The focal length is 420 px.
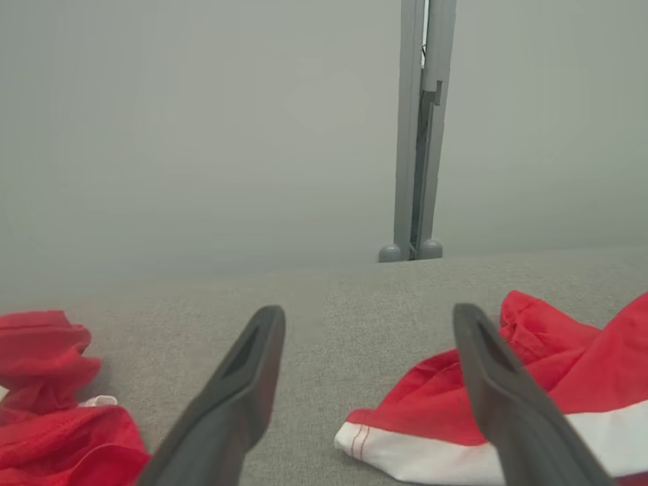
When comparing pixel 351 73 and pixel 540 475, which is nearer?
pixel 540 475

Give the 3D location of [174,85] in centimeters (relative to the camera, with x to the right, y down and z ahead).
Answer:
(-19.5, -20.8, 60.5)

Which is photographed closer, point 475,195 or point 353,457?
point 353,457

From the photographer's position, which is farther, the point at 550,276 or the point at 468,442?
the point at 550,276

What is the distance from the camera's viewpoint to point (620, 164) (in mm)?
673

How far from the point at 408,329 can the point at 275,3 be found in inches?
18.01

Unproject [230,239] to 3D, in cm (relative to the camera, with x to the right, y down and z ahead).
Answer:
(-14.9, -0.4, 71.3)

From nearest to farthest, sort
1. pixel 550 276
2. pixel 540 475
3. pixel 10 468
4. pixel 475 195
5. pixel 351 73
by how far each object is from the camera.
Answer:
pixel 540 475 < pixel 10 468 < pixel 550 276 < pixel 351 73 < pixel 475 195

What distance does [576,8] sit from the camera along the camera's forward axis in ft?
1.874

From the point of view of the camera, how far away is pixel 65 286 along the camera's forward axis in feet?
2.417

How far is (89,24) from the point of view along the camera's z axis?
0.571 metres

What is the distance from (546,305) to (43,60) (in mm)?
656

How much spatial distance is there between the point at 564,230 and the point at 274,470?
70.7 centimetres

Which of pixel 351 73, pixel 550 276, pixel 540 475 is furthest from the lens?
pixel 351 73

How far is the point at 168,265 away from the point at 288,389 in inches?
19.97

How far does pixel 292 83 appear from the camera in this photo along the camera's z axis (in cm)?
60.9

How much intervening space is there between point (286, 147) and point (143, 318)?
0.353 m

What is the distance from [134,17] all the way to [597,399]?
0.639 meters

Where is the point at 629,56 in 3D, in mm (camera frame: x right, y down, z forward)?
(460, -286, 597)

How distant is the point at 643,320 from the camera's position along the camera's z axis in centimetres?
23.0

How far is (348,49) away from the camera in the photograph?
1.943 ft

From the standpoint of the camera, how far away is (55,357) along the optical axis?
0.842 ft

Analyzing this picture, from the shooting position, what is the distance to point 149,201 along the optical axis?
67.7 centimetres
